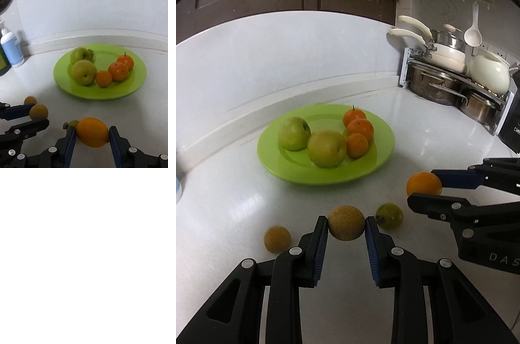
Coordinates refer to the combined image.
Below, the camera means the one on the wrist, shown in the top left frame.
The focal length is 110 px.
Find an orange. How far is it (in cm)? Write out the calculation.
Pixel: (92, 132)
Edges: (80, 120), (104, 144)
Size in pixels = sqrt((104 - 80)^2 + (144 - 120)^2) = 34 px
Actual size: about 3.7 cm
Distance = focal length * actual size / size in pixels = 110 * 3.7 / 34 = 12.0 cm
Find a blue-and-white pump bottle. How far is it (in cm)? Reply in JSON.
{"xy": [11, 48], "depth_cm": 26.2}
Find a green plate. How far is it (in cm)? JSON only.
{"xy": [136, 84], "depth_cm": 20.3}
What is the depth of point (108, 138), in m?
0.11
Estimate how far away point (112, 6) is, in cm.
25.0
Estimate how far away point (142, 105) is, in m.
0.19
